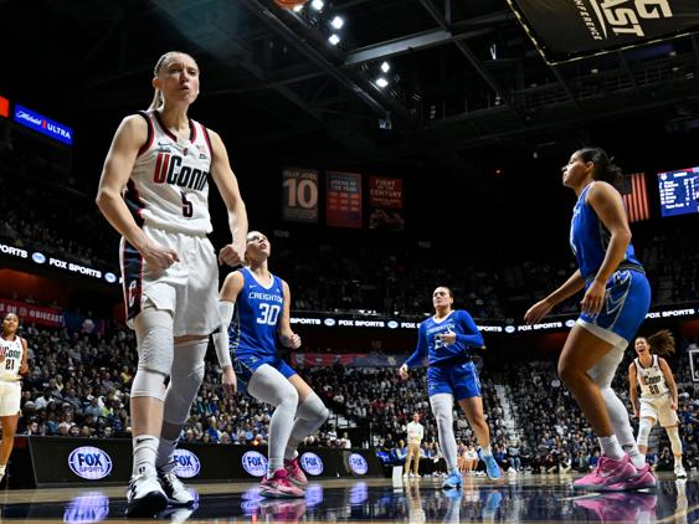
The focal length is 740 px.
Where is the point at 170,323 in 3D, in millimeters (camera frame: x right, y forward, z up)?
(-801, 3334, -275)

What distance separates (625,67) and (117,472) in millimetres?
17795

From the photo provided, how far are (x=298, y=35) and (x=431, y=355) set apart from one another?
13615mm

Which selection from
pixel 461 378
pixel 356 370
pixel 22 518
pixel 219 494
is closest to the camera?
pixel 22 518

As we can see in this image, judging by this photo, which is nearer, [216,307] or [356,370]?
[216,307]

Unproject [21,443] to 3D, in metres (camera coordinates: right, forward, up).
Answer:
(-4.07, 9.26, -2.26)

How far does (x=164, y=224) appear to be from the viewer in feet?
11.4

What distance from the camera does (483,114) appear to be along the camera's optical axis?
24.6 m

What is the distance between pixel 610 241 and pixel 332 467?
10143 mm

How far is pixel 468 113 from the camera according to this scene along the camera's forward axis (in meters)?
24.7

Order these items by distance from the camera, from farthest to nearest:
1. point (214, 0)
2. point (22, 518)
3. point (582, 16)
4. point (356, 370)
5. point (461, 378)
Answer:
point (356, 370) → point (214, 0) → point (582, 16) → point (461, 378) → point (22, 518)

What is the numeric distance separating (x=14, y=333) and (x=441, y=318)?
4.96 m

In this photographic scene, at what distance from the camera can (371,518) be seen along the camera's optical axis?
2.90 m

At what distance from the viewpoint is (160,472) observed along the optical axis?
3.87 metres

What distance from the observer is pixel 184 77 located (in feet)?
11.9

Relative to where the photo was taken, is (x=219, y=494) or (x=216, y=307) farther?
(x=219, y=494)

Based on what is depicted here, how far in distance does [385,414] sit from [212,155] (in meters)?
24.1

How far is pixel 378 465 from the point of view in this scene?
15379mm

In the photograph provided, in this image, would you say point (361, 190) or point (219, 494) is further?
point (361, 190)

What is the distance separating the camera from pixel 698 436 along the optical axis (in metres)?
21.7

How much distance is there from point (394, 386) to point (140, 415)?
27.1m

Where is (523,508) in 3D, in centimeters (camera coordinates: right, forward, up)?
(74, 314, -105)

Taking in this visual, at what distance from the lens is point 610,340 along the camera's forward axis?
430 cm
